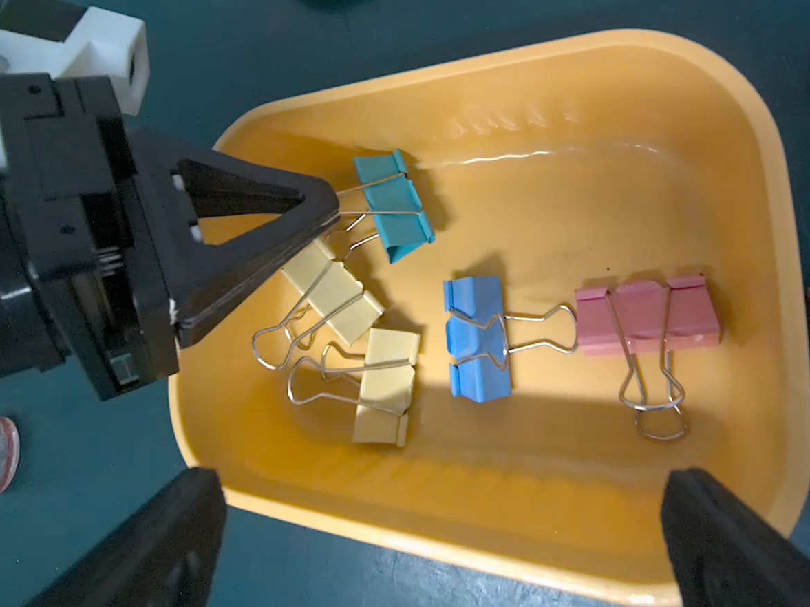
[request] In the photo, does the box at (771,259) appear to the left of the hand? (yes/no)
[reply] No
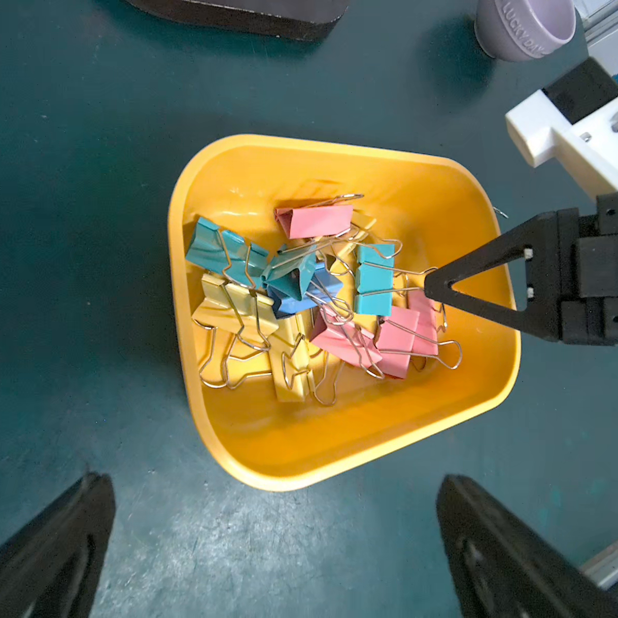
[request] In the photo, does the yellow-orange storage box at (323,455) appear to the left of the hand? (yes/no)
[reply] No
